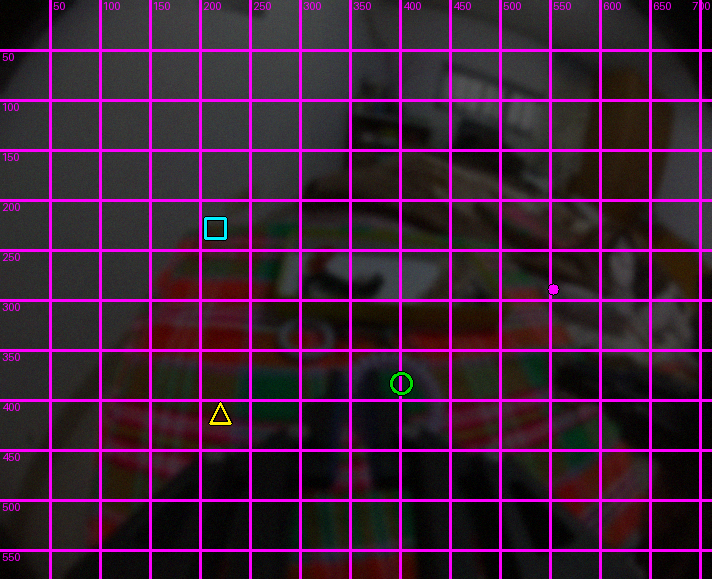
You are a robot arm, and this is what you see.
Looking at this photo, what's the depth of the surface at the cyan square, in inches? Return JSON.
{"answer_in": 16.4}
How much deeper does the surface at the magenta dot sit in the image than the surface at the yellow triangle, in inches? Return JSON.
{"answer_in": 13.5}
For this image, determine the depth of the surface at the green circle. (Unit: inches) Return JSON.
{"answer_in": 9.6}
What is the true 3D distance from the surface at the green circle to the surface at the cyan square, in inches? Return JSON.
{"answer_in": 15.2}
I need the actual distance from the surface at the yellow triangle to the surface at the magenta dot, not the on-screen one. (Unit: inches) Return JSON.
{"answer_in": 27.7}
